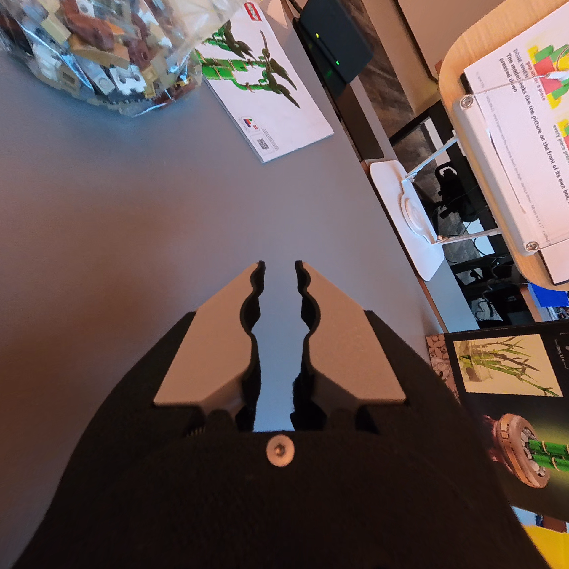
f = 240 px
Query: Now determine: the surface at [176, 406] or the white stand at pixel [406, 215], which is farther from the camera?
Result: The white stand at pixel [406, 215].
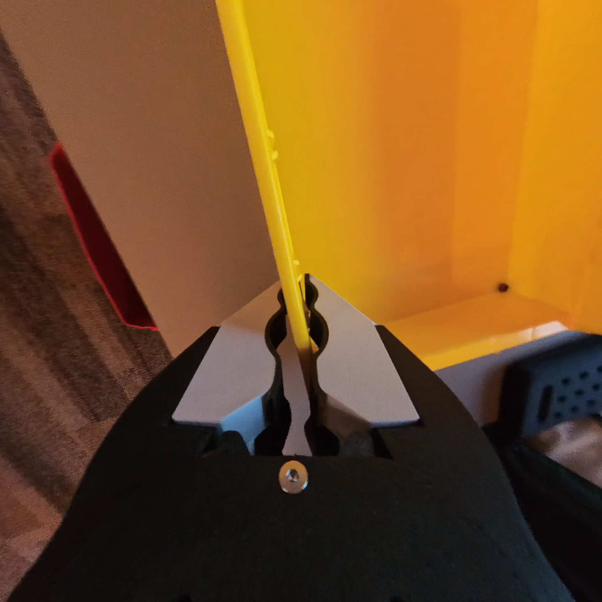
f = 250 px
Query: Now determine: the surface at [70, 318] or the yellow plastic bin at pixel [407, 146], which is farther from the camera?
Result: The surface at [70, 318].
